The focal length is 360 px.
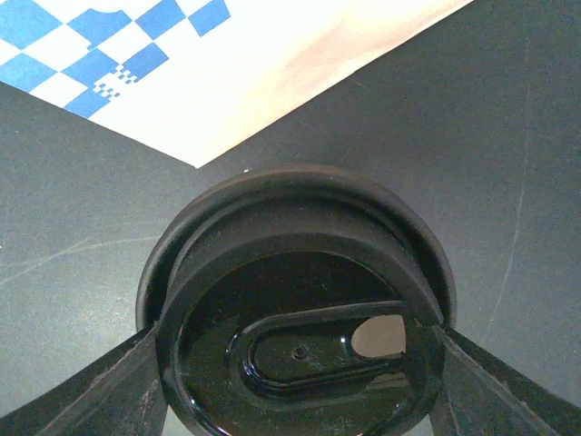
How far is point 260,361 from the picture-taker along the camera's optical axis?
0.314ft

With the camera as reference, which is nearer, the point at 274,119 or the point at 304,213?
the point at 304,213

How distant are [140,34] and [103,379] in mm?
85

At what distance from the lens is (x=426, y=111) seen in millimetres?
211

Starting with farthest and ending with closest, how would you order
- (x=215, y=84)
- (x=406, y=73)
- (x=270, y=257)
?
(x=406, y=73)
(x=215, y=84)
(x=270, y=257)

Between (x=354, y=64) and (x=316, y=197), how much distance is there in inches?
5.46

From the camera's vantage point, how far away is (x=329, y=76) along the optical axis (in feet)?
0.65

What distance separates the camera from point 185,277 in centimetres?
8.2

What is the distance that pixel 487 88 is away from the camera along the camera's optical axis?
209mm

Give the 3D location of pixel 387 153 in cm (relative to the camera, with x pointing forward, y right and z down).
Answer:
(21.5, 6.1, -3.9)

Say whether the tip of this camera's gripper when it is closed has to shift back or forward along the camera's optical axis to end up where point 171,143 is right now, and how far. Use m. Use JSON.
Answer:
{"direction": "forward", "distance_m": 0.072}

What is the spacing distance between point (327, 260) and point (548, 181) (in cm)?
20.0

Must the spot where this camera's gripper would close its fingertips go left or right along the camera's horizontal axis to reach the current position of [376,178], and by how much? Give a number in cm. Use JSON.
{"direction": "right", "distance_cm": 5.2}

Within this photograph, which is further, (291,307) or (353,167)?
(353,167)

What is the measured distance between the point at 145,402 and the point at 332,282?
0.168 ft

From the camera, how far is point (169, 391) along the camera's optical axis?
0.09m

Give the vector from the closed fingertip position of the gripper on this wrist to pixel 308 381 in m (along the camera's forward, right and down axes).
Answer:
(0.001, 0.003, 0.011)

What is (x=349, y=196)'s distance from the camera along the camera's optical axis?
9.3cm

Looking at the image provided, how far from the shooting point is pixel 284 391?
0.10m

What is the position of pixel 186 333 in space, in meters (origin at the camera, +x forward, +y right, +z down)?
(0.087, -0.025, 0.028)

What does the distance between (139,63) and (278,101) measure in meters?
0.09

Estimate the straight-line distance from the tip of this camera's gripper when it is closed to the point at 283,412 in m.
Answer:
0.02

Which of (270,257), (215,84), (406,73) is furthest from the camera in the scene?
(406,73)

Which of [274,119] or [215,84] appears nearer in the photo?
[215,84]

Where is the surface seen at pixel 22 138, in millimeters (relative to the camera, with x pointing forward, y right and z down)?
(218, -164, -50)

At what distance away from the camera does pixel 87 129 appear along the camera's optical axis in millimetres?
217

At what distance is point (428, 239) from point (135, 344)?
7.8 cm
